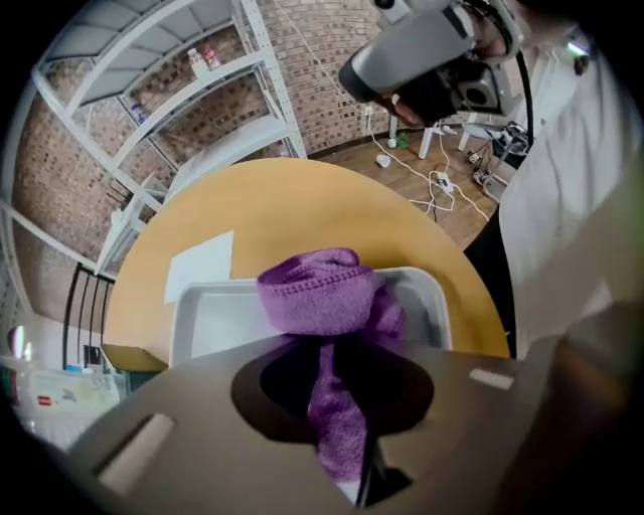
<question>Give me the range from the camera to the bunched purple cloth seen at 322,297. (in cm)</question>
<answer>about 8 cm</answer>
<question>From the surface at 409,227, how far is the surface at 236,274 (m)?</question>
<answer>about 0.21 m</answer>
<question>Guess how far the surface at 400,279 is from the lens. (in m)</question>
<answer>about 0.11 m</answer>
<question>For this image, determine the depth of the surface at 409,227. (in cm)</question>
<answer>about 15 cm</answer>
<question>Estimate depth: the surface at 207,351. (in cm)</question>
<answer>about 12 cm</answer>
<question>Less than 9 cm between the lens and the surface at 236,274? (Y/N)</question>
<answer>N</answer>
